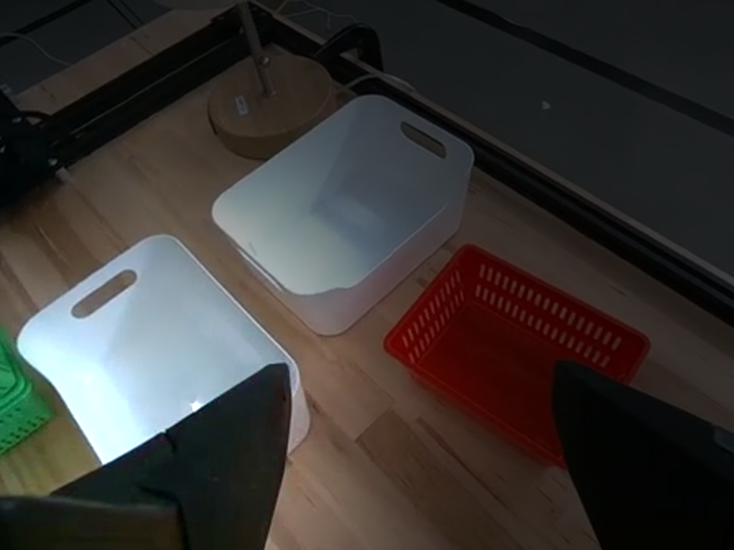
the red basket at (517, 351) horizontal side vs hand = right
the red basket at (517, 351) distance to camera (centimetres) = 43.0
